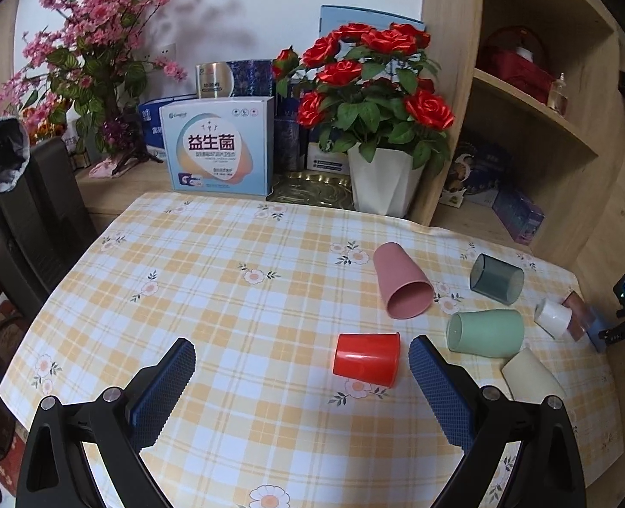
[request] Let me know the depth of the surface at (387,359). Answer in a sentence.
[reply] Seen from the camera, the surface at (387,359) lies at a depth of 24.7 centimeters.
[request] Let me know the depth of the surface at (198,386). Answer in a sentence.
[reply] Seen from the camera, the surface at (198,386) lies at a depth of 25.5 centimeters.
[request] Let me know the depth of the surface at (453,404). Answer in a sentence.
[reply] Seen from the camera, the surface at (453,404) lies at a depth of 6.9 centimeters.
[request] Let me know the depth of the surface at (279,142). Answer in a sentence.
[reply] Seen from the camera, the surface at (279,142) lies at a depth of 66.5 centimeters.
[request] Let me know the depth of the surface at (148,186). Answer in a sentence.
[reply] Seen from the camera, the surface at (148,186) lies at a depth of 66.1 centimeters.
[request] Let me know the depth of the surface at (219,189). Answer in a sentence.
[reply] Seen from the camera, the surface at (219,189) lies at a depth of 63.2 centimeters.
